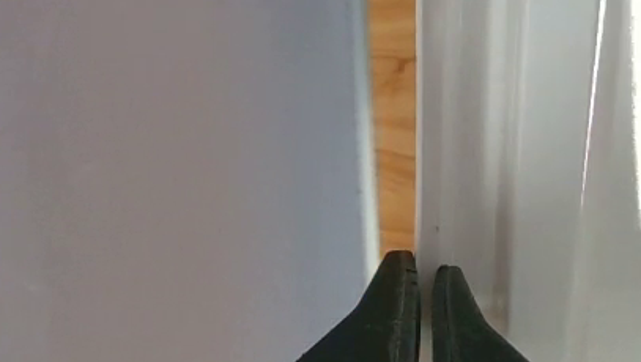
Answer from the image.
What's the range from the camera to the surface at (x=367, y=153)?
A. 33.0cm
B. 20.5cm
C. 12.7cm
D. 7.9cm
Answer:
A. 33.0cm
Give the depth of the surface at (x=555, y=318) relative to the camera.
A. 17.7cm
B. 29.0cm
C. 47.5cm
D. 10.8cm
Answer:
A. 17.7cm
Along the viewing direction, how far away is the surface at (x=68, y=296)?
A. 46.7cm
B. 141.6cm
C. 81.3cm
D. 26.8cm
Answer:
D. 26.8cm
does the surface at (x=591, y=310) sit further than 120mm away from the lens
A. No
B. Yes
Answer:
B. Yes
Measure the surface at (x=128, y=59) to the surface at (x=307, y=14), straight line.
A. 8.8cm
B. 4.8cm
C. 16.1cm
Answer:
A. 8.8cm
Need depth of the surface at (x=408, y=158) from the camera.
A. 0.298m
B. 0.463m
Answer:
A. 0.298m
